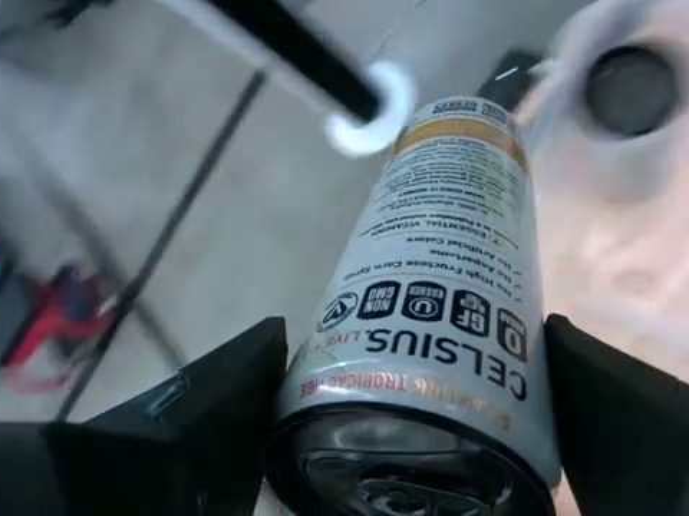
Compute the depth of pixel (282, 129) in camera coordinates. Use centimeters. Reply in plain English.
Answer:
Measured from the camera, pixel (282, 129) is 162.3 centimeters away.
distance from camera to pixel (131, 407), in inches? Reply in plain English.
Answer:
Pixel (131, 407) is at a depth of 2.6 inches.
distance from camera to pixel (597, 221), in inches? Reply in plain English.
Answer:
From the viewpoint of this photo, pixel (597, 221) is 15.2 inches away.
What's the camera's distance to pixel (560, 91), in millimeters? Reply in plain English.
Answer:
The range from the camera to pixel (560, 91) is 406 millimeters.
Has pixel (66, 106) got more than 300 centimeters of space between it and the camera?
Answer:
No
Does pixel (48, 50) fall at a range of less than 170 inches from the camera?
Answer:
Yes
